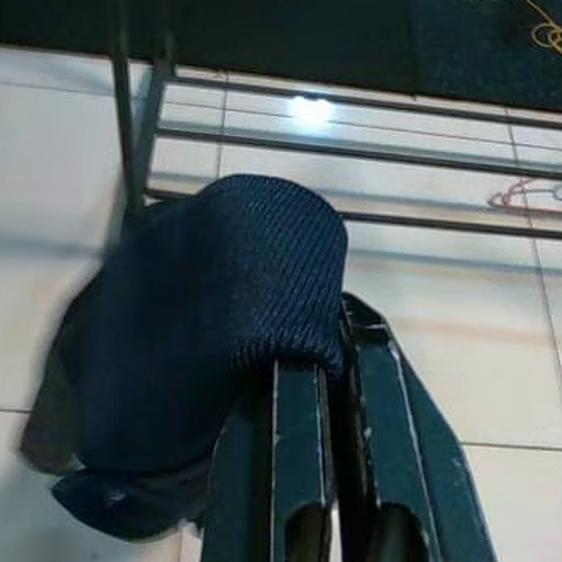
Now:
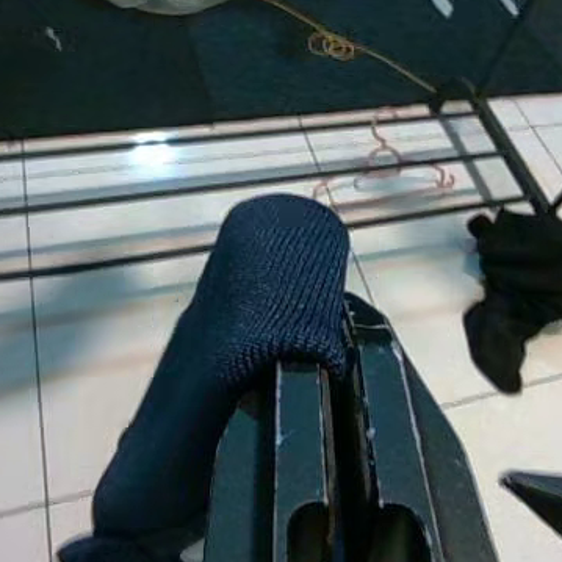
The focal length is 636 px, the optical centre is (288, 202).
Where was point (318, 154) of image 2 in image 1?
[521, 150]
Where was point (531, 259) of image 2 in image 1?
out of view
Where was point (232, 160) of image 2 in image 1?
[429, 136]
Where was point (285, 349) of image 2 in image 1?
on the gripper
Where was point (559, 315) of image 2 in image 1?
out of view
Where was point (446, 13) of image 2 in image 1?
out of view
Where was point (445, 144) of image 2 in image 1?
out of view
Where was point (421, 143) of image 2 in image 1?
out of view
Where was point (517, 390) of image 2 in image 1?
out of view
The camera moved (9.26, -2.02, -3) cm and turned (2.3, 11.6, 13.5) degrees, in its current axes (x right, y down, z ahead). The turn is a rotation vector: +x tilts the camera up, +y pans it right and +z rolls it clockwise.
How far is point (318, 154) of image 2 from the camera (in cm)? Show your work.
Match in image 1: (521, 150)
Lens distortion: small
With the camera's turn undone = (521, 150) rotated by (-2.3, -11.6, -13.5) degrees = (369, 142)
Disparity in x = 369 - 318 = 51 px
Pixels from centre = 369 - 288 = 81 px
Depth = (focal length · move right - pixels from centre · move ahead) / disparity = (636 · 9.26 - 81 · (-3)) / 51 = (5889.36 - (-243)) / 51 = 6132.36 / 51 = 120.2 cm
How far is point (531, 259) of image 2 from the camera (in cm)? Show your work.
Match in image 1: out of view, so can't triangulate
Depth ≈ 102.4 cm
